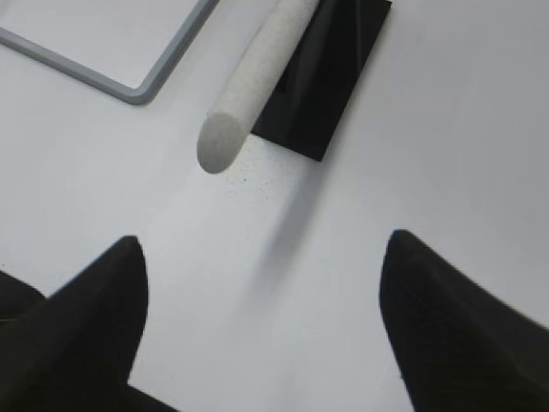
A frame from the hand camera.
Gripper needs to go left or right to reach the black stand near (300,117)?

right

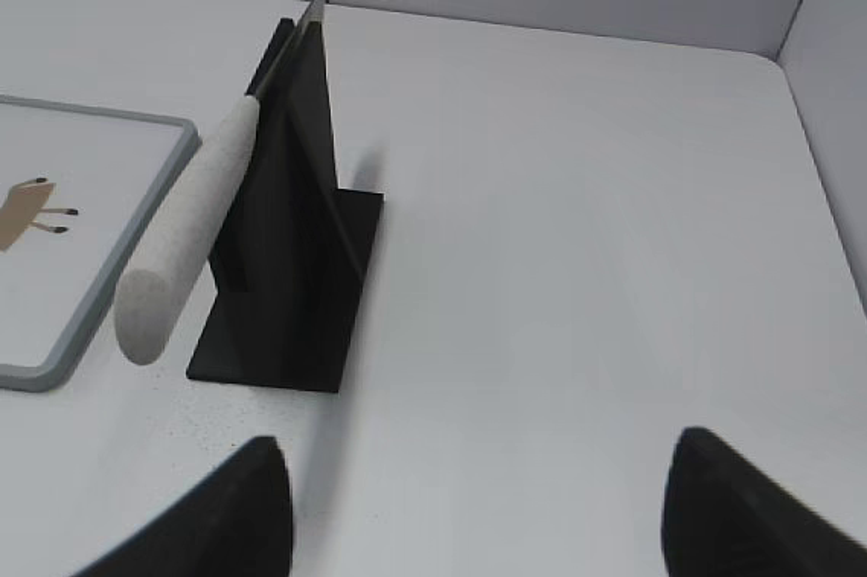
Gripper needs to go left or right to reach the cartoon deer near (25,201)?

left

